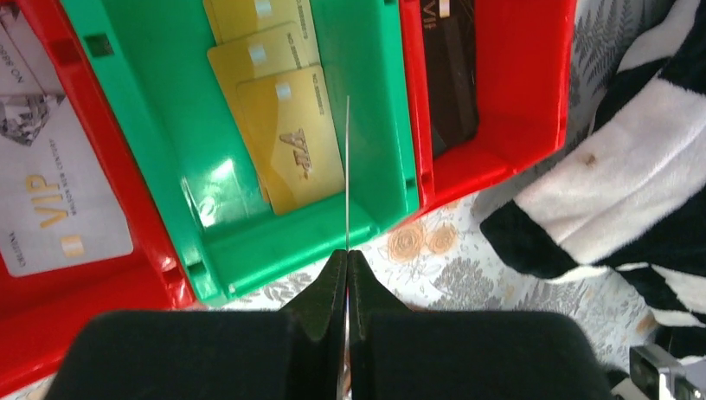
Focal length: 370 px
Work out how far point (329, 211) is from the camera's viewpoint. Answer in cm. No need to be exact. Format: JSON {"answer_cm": 25}
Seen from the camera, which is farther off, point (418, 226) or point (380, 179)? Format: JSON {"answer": "point (418, 226)"}
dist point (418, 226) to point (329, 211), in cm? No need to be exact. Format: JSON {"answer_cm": 10}
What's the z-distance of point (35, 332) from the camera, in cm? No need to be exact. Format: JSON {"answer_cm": 19}
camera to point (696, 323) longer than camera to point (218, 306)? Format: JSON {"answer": true}
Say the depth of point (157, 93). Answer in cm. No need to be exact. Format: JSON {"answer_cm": 20}
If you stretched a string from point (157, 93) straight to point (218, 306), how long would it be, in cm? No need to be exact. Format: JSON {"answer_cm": 12}
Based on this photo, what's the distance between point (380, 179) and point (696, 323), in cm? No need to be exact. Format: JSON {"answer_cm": 52}
